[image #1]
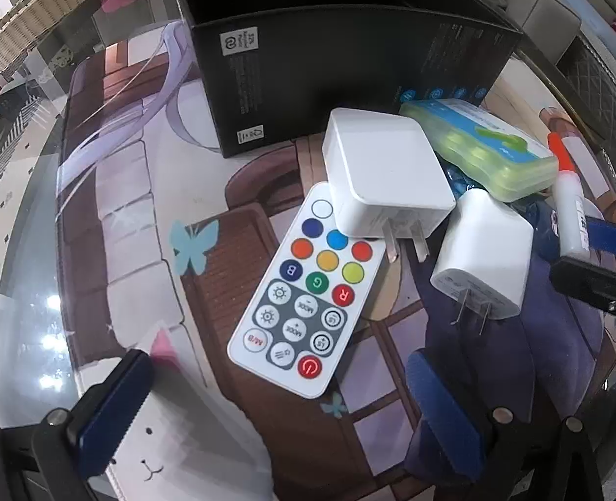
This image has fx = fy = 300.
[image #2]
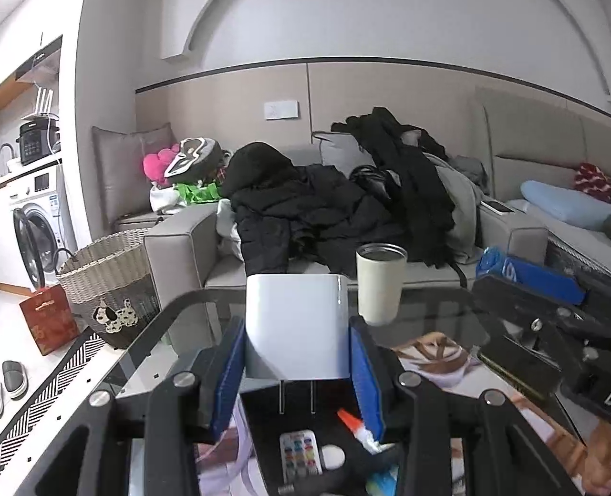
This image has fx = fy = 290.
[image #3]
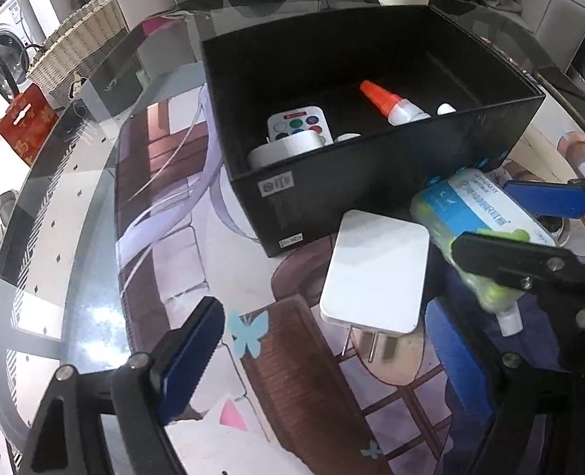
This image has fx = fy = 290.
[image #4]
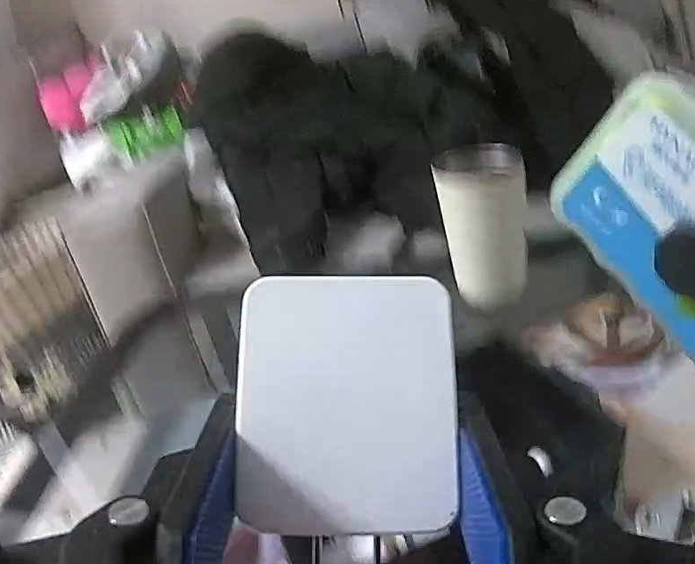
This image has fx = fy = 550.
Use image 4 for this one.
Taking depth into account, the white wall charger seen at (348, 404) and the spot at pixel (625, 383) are 34.2 centimetres apart.
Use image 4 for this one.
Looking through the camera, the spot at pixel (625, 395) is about 36.2 centimetres away.
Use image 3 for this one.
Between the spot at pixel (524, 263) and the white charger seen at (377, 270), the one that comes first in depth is the spot at pixel (524, 263).
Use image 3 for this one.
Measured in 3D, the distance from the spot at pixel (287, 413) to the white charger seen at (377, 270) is 8.4 centimetres.
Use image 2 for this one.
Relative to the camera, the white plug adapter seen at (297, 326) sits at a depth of 11.0 centimetres.
